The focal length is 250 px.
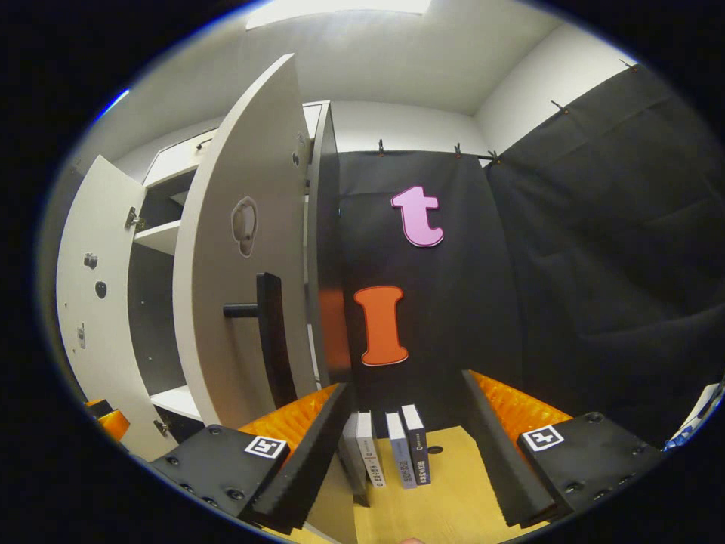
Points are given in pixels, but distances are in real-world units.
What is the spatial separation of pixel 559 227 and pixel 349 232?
75.1cm

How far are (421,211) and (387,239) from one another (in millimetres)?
179

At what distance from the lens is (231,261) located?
0.152 metres

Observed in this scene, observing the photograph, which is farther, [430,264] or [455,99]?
[455,99]

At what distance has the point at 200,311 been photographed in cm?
10.9

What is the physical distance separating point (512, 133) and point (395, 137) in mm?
832

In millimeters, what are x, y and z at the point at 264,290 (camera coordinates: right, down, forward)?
(-58, 12, 135)

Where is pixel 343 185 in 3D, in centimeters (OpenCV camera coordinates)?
(-8.1, -38.7, 90.0)

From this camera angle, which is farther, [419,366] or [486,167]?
[486,167]

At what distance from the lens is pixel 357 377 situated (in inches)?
30.02

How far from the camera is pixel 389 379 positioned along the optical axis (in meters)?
0.757

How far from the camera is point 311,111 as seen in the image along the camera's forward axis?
429mm

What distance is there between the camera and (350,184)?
0.901 meters

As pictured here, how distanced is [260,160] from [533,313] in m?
0.915

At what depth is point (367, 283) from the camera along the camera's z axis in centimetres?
81.9

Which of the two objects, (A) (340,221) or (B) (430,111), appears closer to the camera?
(A) (340,221)

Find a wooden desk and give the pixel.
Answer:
(440,491)

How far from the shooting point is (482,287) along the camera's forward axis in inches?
30.79
